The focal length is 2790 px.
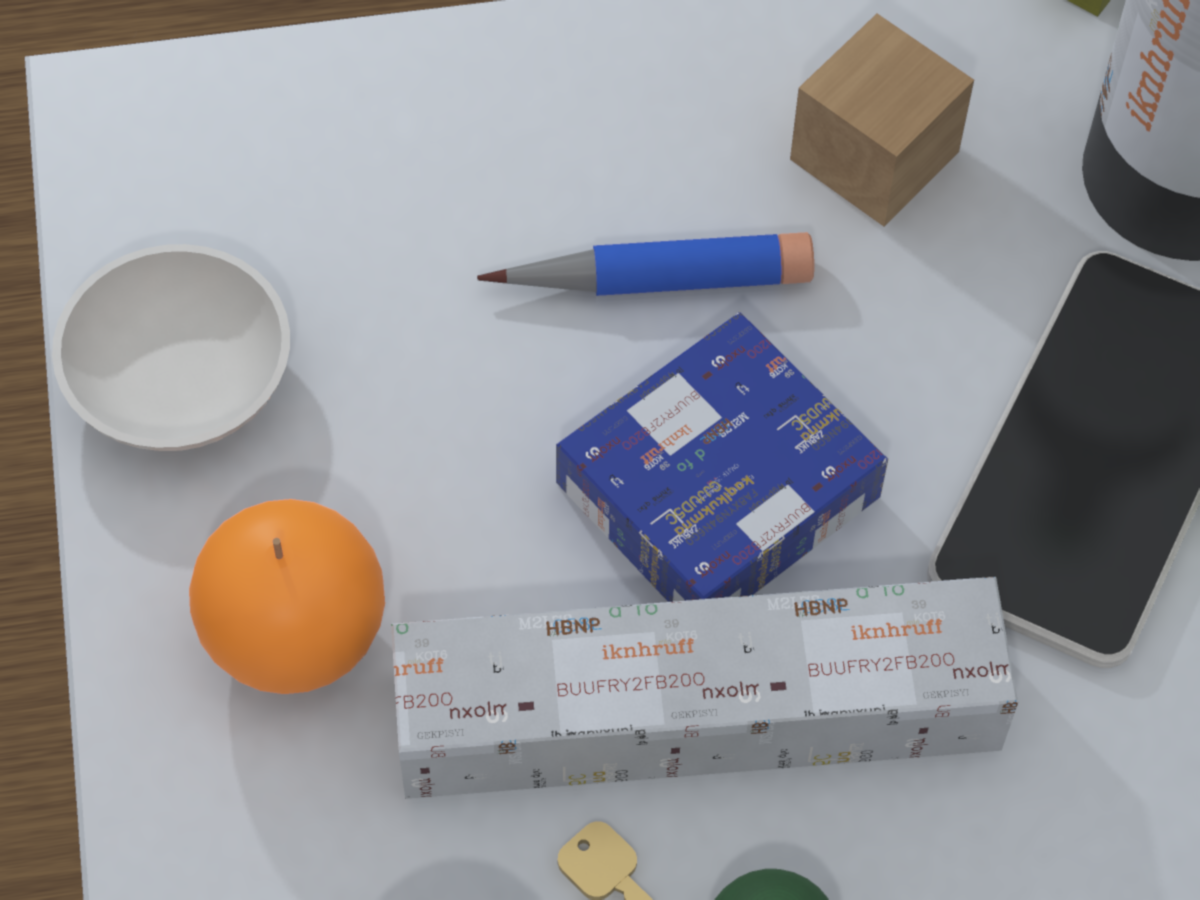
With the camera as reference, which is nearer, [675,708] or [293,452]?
[675,708]

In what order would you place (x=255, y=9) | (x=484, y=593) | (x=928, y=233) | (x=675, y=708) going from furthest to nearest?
1. (x=255, y=9)
2. (x=928, y=233)
3. (x=484, y=593)
4. (x=675, y=708)

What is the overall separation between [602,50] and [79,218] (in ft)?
0.673

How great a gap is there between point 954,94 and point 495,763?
0.295 m

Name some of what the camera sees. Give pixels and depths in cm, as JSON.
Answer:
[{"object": "block", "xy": [880, 119], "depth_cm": 98.6}, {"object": "key", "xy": [600, 864], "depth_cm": 89.3}]

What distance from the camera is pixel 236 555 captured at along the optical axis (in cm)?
88.7

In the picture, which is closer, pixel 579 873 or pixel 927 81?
pixel 579 873

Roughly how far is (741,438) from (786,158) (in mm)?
139

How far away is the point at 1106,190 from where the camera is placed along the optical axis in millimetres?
1007

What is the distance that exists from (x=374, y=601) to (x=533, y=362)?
0.425 ft

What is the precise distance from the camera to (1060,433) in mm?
967

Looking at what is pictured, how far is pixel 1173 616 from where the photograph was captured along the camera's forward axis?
0.942 meters

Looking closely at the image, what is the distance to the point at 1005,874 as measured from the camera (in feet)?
2.944

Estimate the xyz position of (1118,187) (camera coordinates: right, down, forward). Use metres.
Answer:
(0.185, -0.094, 0.998)

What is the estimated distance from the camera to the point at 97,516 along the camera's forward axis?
3.139 ft

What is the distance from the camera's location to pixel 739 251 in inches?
38.98

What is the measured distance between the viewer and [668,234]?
1.015 m

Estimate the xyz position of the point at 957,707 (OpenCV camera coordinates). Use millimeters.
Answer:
(113, 81, 882)
